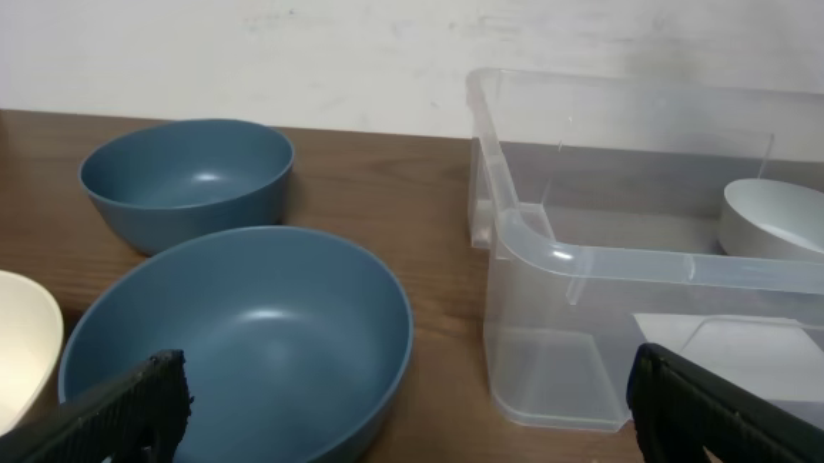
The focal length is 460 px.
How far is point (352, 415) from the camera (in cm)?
26.2
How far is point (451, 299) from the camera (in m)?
0.356
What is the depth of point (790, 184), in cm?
41.8
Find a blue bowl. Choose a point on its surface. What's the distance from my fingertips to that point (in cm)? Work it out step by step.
Where the fingertips would meet: at (395, 371), depth: about 9.5 cm
Blue bowl: at (186, 180), depth: about 46.2 cm
Forward = object depth - fingertip depth = 46.2 - 9.5 = 36.7 cm
Right of the fingertips: about -21.3 cm
Down from the fingertips: about -6.1 cm
Total distance = sqrt(forward^2 + right^2 + down^2) = sqrt(36.7^2 + (-21.3)^2 + (-6.1)^2) = 42.9 cm
